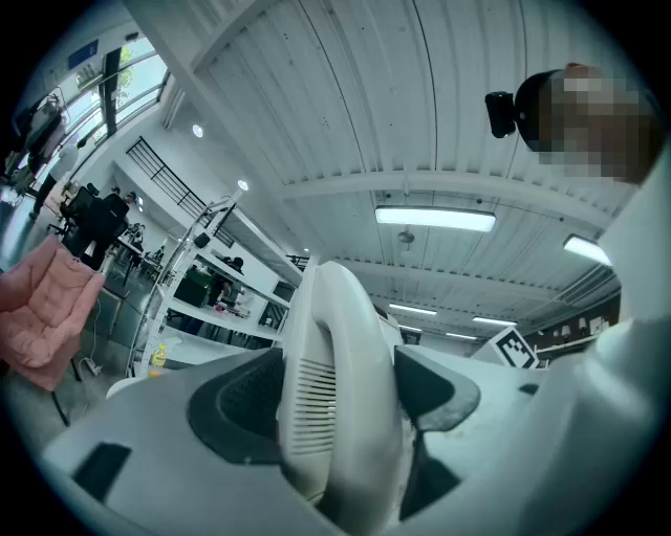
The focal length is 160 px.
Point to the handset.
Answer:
(336, 399)

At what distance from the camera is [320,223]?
268.0cm

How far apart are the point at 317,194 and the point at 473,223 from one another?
5.740 ft

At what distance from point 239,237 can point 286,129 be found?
4.316ft

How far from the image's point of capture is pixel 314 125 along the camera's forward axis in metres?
1.24

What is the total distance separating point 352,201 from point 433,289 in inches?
108.68

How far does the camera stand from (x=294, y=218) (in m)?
2.42

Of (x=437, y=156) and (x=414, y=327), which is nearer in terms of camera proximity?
(x=437, y=156)

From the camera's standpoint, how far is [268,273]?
4.78 meters

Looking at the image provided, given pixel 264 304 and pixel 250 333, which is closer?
pixel 250 333

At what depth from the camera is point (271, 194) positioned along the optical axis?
6.483 ft

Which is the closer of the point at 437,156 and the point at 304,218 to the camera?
the point at 437,156

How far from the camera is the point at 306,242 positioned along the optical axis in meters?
2.87

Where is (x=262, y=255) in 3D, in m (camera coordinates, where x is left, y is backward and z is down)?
(0.969, -1.928, -0.175)

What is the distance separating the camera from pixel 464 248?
76.89 inches

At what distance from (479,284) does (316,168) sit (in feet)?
10.75

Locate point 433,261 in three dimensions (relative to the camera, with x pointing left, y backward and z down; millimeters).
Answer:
(-1655, -2488, -144)

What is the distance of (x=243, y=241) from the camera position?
5.538 ft
